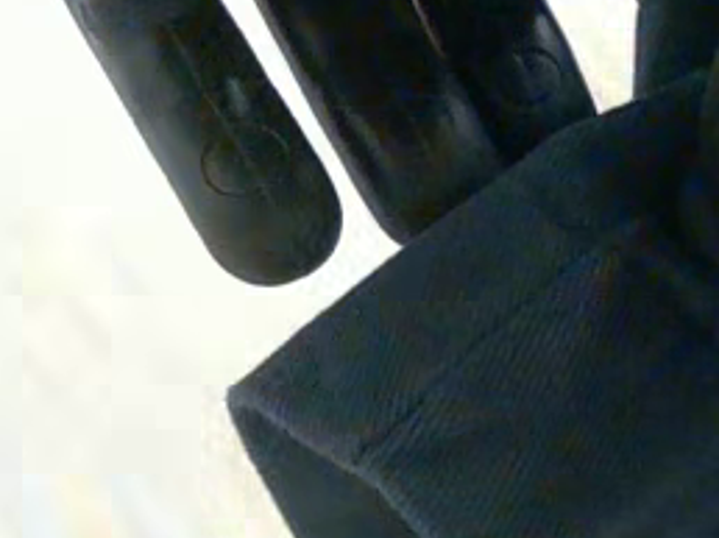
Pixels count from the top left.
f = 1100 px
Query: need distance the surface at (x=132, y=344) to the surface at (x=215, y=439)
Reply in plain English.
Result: approx 7.1 cm
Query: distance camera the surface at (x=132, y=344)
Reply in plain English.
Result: 59.6 cm.
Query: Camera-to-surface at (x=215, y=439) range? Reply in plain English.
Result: The surface at (x=215, y=439) sits about 56.7 cm away.
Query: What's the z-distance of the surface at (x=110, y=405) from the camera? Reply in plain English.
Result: Close to 58.6 cm.
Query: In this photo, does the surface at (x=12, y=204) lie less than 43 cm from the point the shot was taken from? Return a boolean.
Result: false
